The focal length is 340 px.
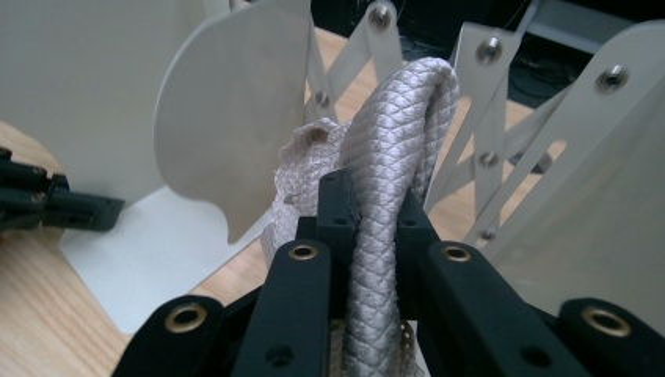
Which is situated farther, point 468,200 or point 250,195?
point 468,200

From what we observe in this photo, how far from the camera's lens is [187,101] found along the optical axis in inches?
4.87

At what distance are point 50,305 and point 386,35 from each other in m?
0.240

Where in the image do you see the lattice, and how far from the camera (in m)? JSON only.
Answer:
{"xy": [485, 110], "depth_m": 0.156}

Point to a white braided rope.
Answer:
(397, 134)

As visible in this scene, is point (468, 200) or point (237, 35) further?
point (468, 200)

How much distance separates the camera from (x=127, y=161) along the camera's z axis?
0.743ft

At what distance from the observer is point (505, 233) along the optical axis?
205 millimetres

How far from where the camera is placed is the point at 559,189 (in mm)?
171

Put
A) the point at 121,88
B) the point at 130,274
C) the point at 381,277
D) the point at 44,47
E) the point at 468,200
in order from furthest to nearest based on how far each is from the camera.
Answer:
the point at 468,200 > the point at 130,274 > the point at 121,88 > the point at 44,47 > the point at 381,277

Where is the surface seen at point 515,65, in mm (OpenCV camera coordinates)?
(940, -630, 1735)

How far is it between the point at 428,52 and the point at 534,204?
1.746 m

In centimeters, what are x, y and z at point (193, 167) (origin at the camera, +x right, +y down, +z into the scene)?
(-5.9, -0.9, 14.5)

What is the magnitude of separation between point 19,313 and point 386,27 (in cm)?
25.4

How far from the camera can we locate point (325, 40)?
435 mm

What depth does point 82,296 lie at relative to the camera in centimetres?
20.5

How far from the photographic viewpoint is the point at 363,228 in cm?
8.3

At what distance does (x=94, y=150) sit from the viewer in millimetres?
204
